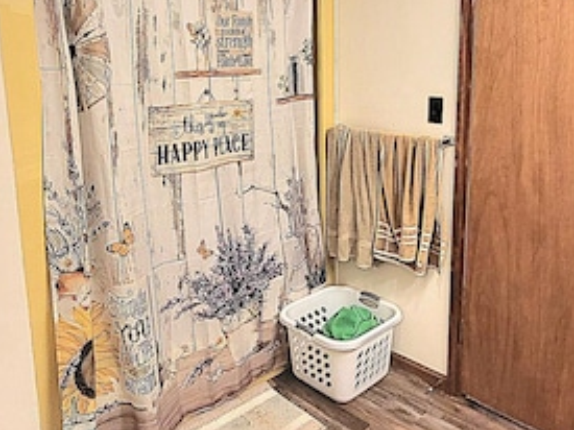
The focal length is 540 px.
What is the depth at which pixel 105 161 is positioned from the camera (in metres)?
1.78

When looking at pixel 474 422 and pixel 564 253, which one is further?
pixel 474 422

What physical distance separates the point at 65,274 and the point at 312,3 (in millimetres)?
1508

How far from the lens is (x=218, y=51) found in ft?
6.64

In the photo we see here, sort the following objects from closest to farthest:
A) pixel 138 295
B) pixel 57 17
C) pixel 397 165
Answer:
pixel 57 17, pixel 138 295, pixel 397 165

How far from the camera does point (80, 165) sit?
176 centimetres

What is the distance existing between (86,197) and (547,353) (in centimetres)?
175

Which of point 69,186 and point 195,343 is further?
point 195,343

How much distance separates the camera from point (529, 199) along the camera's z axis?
1990mm

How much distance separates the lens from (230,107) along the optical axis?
211 cm

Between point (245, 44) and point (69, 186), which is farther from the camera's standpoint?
point (245, 44)

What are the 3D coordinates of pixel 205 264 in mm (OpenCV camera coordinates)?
(-319, 177, 2183)

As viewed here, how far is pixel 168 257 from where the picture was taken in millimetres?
2047

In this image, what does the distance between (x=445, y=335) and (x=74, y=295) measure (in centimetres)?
152

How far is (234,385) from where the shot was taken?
95.4 inches

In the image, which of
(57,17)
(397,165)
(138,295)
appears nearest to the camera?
(57,17)

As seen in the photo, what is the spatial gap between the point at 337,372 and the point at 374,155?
0.93 m

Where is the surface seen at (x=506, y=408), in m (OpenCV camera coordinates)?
(0.89, 0.76, 2.29)

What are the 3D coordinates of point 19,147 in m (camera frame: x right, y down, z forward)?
(-0.79, -0.21, 1.61)

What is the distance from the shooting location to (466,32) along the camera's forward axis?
1995 millimetres

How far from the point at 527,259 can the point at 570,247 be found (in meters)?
0.17

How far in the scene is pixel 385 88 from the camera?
7.64 ft

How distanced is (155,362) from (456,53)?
1.61 metres
